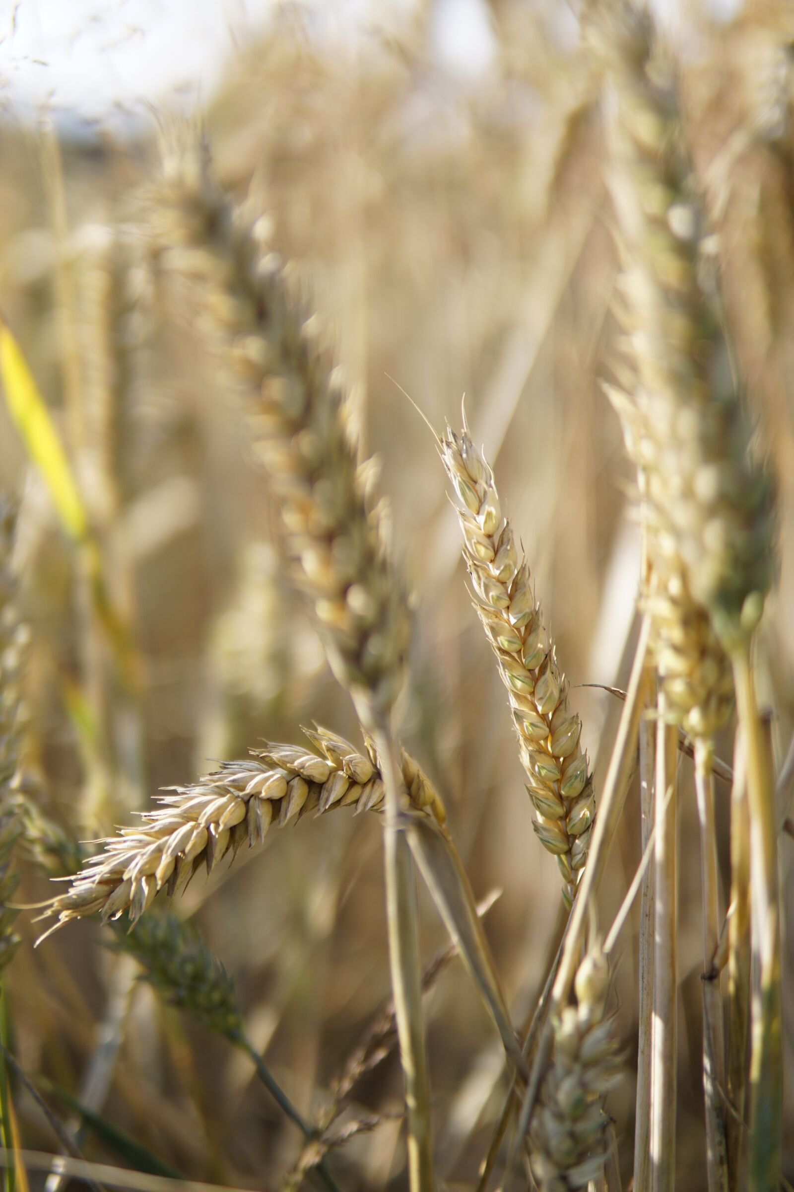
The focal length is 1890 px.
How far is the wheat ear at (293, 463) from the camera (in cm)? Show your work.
Endpoints: (185, 154), (401, 686)
Actual size ≈ 8.4 cm
Apparent size = sqrt((401 - 185)^2 + (686 - 154)^2) = 574 px
Distance = focal length * actual size / apparent size = 1890 * 8.4 / 574 = 27.7 cm
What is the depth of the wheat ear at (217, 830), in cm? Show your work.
Endpoints: (43, 907), (435, 789)
Actual size ≈ 6.8 cm
Apparent size = sqrt((435 - 43)^2 + (907 - 789)^2) = 409 px
Distance = focal length * actual size / apparent size = 1890 * 6.8 / 409 = 31.4 cm
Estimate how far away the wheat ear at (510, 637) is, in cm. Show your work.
Endpoints: (450, 427), (575, 892)
Actual size ≈ 8.2 cm
Apparent size = sqrt((575 - 450)^2 + (892 - 427)^2) = 482 px
Distance = focal length * actual size / apparent size = 1890 * 8.2 / 482 = 32.2 cm
